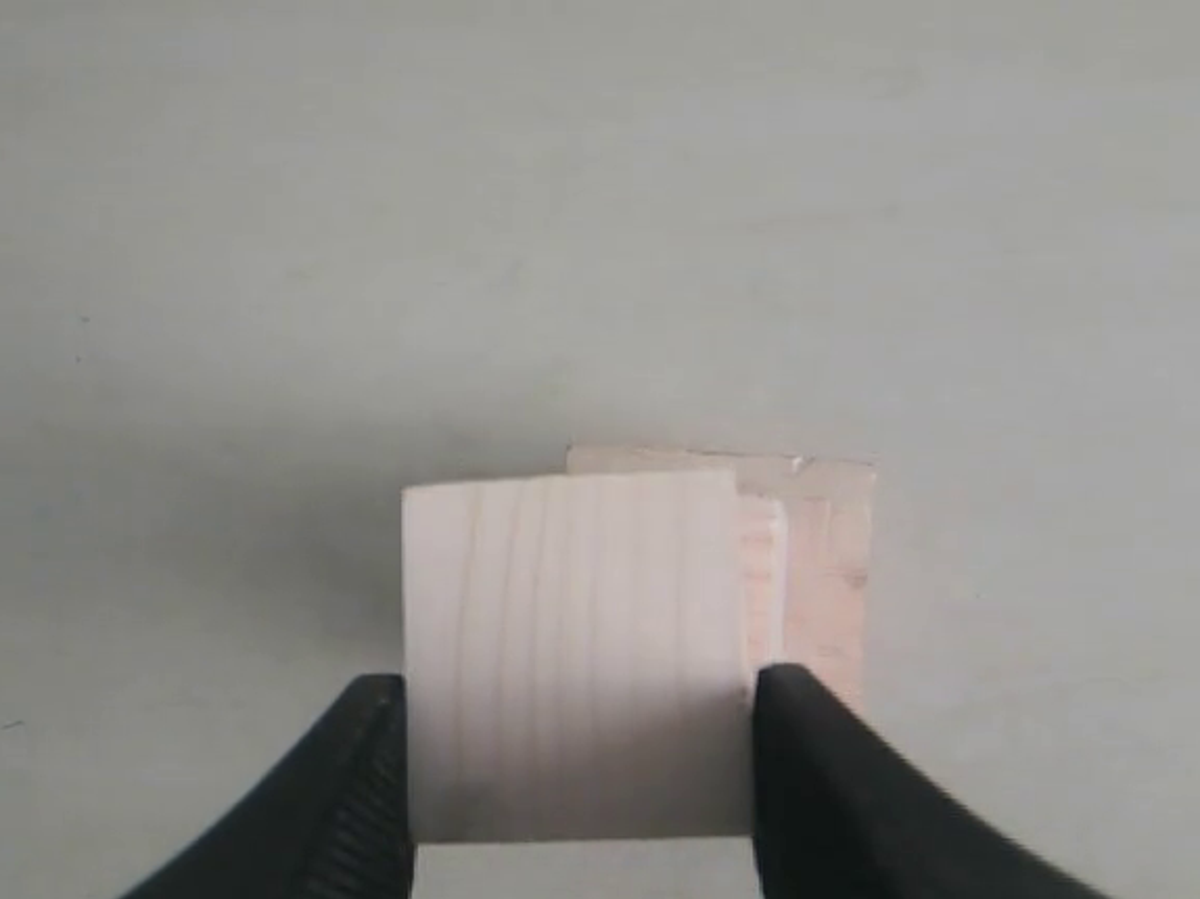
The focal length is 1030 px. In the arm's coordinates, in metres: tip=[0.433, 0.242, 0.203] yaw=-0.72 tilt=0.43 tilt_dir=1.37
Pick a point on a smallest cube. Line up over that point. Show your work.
Smallest cube: at (567, 607)
Spot straight below the gripper: (577, 750)
Offset right in the image ≈ -0.001 m
Offset up in the image ≈ 0.018 m
Image right, in the arm's axes = (cos(yaw), sin(yaw)) = (cos(-0.72), sin(-0.72)) = (0.752, -0.659)
Image up, in the arm's axes = (-sin(yaw), cos(yaw)) = (0.659, 0.752)
Move = offset right × image right + offset up × image up = -0.001 × (0.752, -0.659) + 0.018 × (0.659, 0.752) = (0.011, 0.014) m
Goal = tip + move = (0.433, 0.242) + (0.011, 0.014) = (0.444, 0.256) m
Distance to move = √(0.011² + 0.014²) = 0.018 m
Lined up before the move (within 0.02 m)? 0.018 < 0.02, so yes
